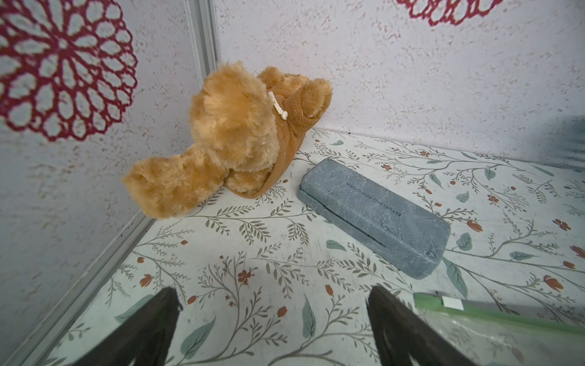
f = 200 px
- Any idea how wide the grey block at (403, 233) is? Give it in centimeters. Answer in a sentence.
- The physical width of the grey block at (403, 233) comes out to 6.9 centimeters.
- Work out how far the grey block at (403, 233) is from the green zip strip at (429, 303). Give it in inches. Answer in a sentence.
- The direct distance between the grey block at (403, 233) and the green zip strip at (429, 303) works out to 2.4 inches.
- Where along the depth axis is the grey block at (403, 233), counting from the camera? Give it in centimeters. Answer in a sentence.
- Looking through the camera, the grey block at (403, 233) is about 20.7 centimeters away.
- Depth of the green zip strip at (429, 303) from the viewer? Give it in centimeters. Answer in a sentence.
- The z-distance from the camera to the green zip strip at (429, 303) is 19.0 centimeters.
